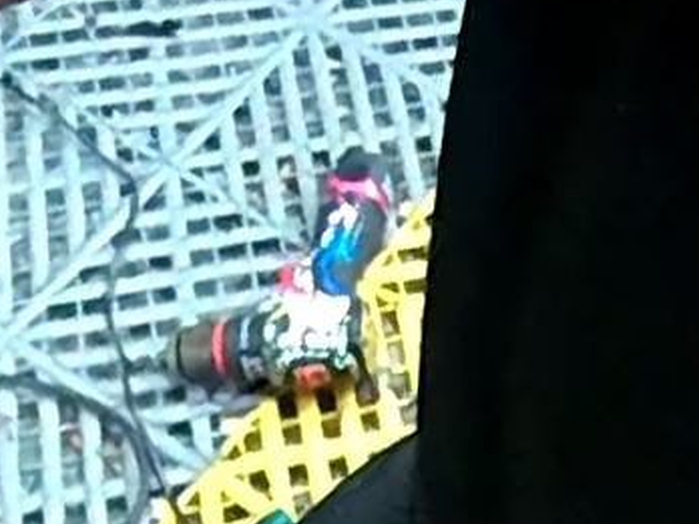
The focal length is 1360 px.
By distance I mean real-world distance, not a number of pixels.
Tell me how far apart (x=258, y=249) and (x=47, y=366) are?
0.190m

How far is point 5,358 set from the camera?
1.076 metres

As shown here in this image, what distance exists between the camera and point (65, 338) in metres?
1.093

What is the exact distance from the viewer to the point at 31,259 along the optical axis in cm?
114.6

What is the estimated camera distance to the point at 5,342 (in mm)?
1084

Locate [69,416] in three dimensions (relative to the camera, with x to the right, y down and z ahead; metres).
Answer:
(-0.212, 0.117, 1.059)

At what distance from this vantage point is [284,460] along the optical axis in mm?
1033

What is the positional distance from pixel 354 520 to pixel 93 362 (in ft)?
1.558

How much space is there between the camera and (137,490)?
1.020 m

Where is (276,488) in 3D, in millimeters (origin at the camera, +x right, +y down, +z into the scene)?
(-54, 169, 1028)

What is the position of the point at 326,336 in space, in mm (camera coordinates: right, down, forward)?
(-17, 55, 1018)

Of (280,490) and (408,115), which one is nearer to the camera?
(280,490)

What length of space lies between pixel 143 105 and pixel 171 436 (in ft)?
1.021

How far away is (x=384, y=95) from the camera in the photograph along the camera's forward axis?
1217mm

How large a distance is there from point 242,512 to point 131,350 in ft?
0.541

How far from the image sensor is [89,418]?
41.75 inches

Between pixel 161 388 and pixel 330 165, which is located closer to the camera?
pixel 161 388

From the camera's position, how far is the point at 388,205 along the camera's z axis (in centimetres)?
111.6

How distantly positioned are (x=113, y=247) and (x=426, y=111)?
0.980 ft

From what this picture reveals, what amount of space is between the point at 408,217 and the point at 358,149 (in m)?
0.079
